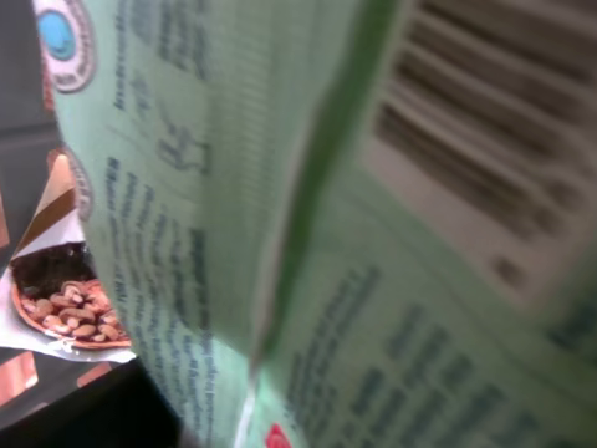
### What's the straight-line gap from fingertip to the packet picturing nuts at pixel 64,305 in centimeters? Reply in plain English.
Distance from the fingertips to the packet picturing nuts at pixel 64,305: 8.4 centimeters.

